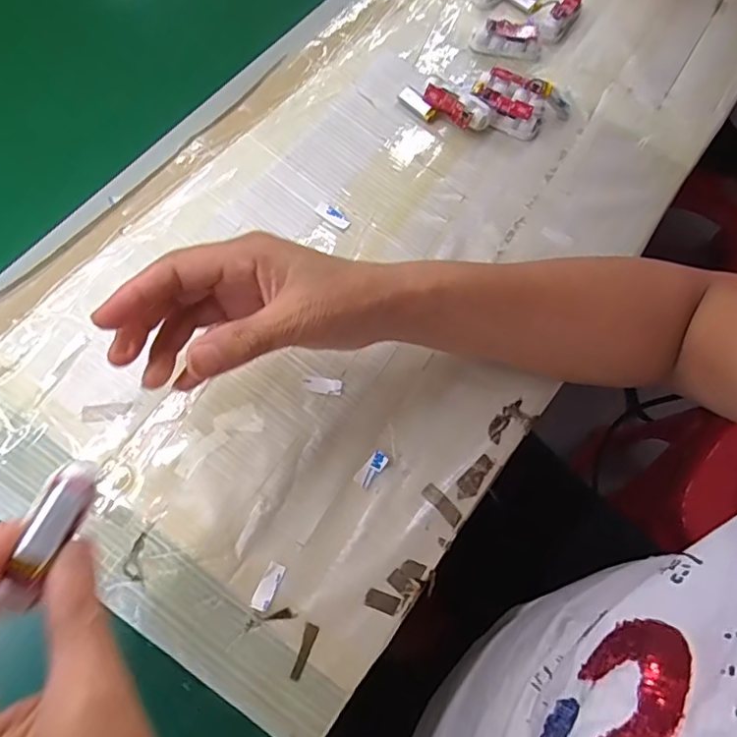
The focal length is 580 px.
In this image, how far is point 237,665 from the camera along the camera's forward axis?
0.325 metres

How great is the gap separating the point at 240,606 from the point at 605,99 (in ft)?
1.627

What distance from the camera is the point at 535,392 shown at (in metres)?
0.390

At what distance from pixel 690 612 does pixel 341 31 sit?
0.490 metres

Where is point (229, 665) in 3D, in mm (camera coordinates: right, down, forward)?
(-77, 165, 325)

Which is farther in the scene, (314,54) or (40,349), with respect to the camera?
(314,54)

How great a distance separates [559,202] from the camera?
457 mm

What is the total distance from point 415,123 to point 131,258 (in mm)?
249

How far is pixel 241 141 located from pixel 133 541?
0.294 m

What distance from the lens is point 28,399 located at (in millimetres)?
362

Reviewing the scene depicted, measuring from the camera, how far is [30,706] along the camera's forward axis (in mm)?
201

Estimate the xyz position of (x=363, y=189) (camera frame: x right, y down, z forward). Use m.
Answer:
(-0.004, -0.137, 0.438)

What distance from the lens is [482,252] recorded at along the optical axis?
16.86 inches

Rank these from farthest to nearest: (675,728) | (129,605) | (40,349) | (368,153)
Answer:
(368,153) → (40,349) → (129,605) → (675,728)

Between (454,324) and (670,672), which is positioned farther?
(454,324)

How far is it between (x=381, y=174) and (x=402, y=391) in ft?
0.577

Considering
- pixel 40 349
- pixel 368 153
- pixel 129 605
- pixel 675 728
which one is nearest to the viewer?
pixel 675 728

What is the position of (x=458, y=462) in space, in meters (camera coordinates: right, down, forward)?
(0.058, 0.060, 0.375)

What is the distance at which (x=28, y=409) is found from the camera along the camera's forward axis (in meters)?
0.360

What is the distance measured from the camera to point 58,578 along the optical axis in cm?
22.3

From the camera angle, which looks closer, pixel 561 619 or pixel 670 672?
pixel 670 672

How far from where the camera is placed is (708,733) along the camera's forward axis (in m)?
0.233

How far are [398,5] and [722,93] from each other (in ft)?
0.985
